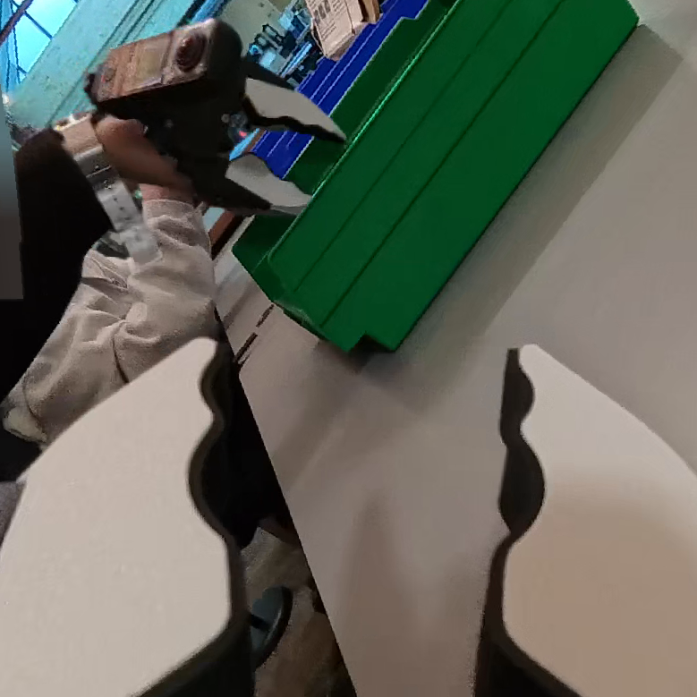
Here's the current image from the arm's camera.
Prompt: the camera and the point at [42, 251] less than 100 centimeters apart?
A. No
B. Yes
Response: B. Yes

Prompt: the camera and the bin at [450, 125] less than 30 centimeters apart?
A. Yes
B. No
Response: B. No

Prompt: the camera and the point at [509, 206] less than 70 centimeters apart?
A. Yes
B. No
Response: A. Yes

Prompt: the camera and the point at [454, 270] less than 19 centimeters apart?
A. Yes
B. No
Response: B. No

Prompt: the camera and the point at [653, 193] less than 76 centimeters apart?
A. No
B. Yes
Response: B. Yes

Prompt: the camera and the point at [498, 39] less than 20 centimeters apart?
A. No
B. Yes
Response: A. No

